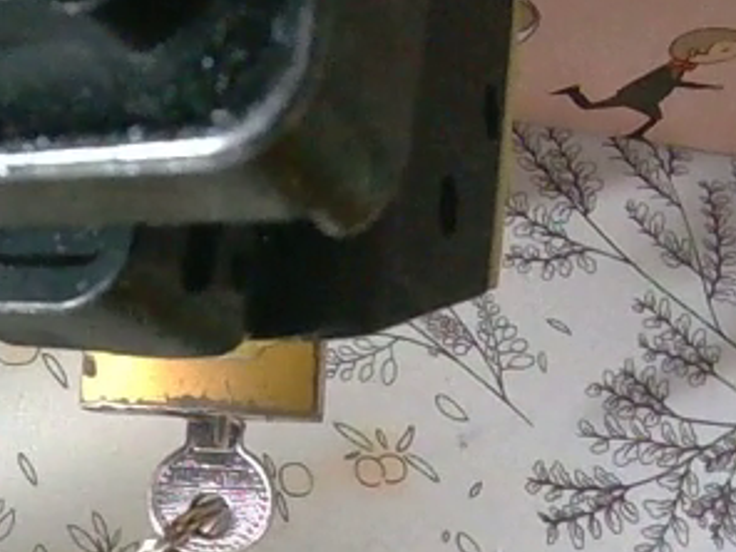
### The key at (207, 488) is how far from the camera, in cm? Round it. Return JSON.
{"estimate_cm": 12}

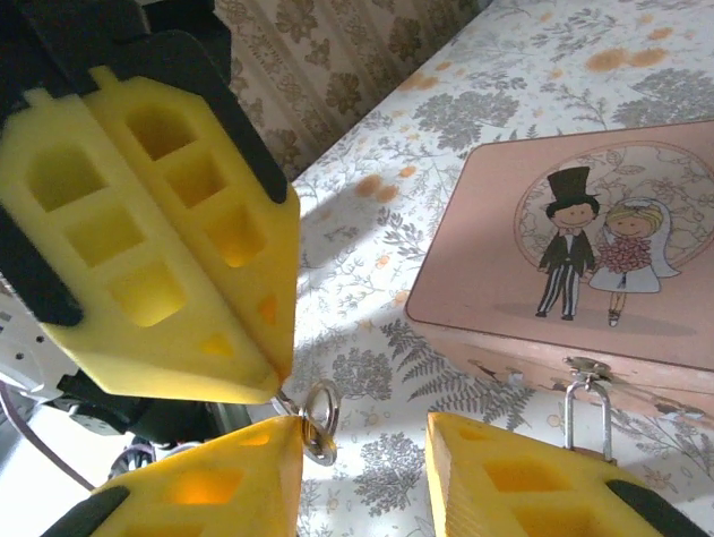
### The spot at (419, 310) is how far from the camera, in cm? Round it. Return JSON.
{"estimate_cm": 31}

